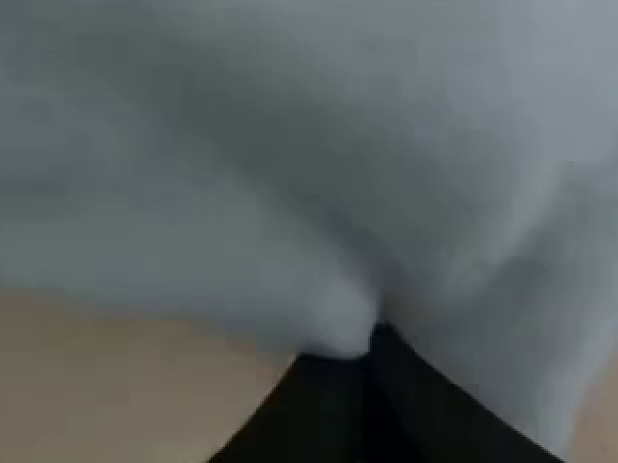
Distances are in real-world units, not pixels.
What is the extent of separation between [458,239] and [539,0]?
5.0 cm

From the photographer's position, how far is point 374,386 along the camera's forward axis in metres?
0.084

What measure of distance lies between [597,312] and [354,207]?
0.201ft

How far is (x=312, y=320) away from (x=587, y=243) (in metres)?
0.062

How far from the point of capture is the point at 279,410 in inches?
2.84

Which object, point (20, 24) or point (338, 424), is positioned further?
point (20, 24)

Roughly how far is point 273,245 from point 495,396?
60 mm

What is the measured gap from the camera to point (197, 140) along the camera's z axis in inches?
4.70

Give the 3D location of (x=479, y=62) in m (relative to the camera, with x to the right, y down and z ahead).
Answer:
(0.033, -0.033, 0.127)

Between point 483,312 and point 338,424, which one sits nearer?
point 338,424

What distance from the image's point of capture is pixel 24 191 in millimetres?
113

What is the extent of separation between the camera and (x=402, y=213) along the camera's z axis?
12.7 cm

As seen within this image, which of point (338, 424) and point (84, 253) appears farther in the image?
point (84, 253)

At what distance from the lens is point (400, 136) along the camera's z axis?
124mm

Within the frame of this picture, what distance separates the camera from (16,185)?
0.367 feet

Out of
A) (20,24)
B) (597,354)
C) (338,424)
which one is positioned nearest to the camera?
(338,424)

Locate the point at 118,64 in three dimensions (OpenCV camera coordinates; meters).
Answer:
(-0.034, -0.029, 0.112)

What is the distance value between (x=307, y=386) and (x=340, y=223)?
5.2 centimetres

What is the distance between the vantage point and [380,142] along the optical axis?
4.87 inches

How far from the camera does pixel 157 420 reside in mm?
126

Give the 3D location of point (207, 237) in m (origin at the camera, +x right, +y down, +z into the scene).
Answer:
(-0.019, 0.001, 0.122)

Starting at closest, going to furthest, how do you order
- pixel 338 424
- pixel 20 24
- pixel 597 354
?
pixel 338 424, pixel 20 24, pixel 597 354
